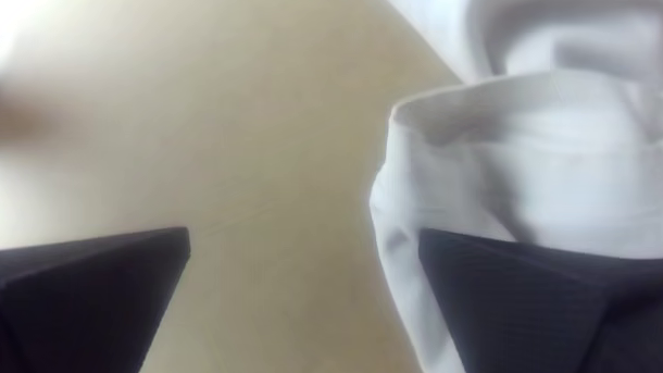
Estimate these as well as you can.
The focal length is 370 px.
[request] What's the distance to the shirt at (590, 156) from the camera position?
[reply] 10.7 centimetres
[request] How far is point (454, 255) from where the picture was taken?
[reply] 8.8 centimetres
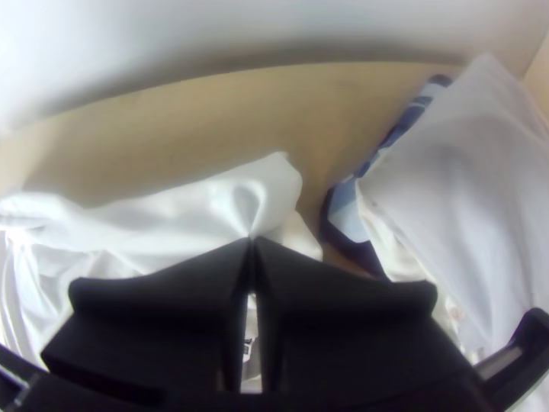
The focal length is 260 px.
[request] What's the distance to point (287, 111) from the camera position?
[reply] 27.3 centimetres
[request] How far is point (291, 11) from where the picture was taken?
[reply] 35.7 centimetres
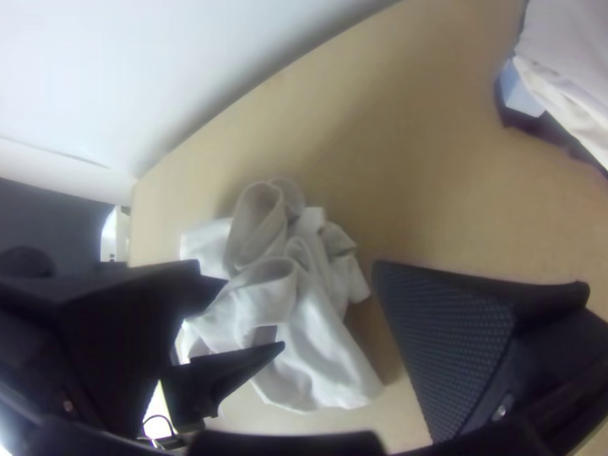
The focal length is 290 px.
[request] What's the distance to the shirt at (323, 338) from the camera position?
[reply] 21.7 centimetres
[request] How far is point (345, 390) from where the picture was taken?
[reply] 23.8 centimetres
